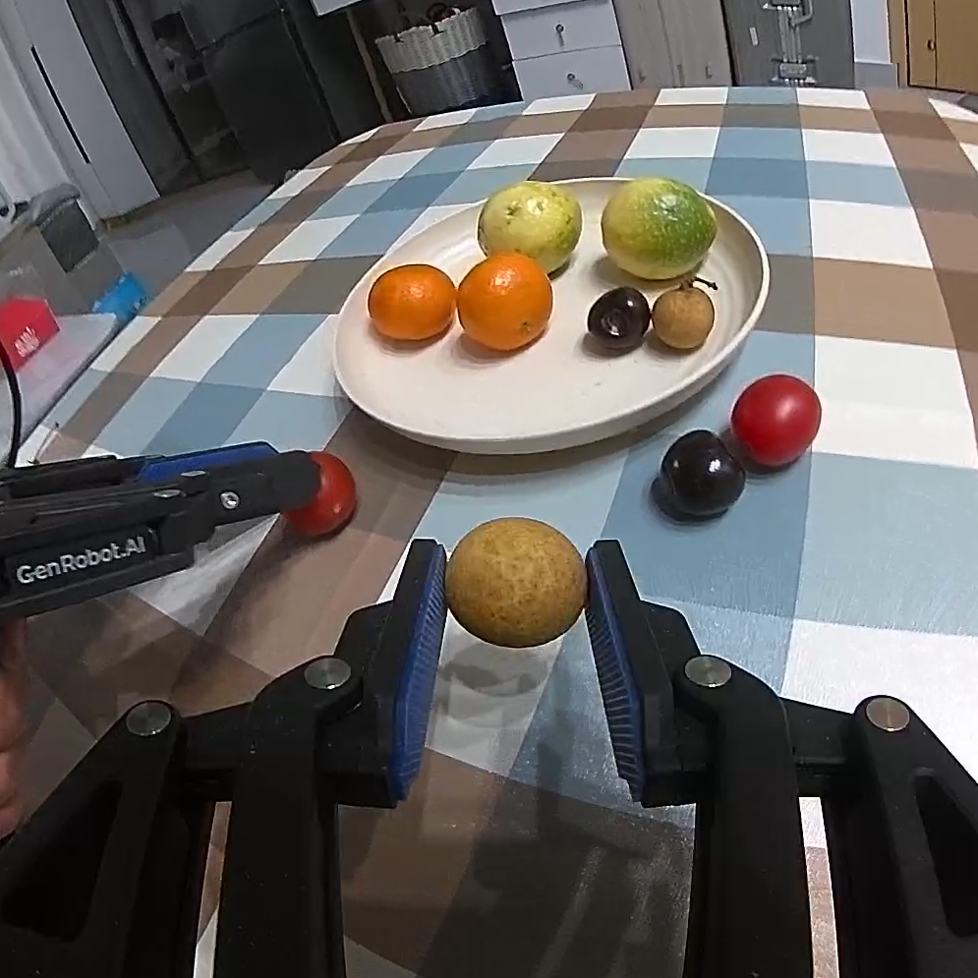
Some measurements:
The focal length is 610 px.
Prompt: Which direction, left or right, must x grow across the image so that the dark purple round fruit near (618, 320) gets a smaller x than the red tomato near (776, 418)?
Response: right

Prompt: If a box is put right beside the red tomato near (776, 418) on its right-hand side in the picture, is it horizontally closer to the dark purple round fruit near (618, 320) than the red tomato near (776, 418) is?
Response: no

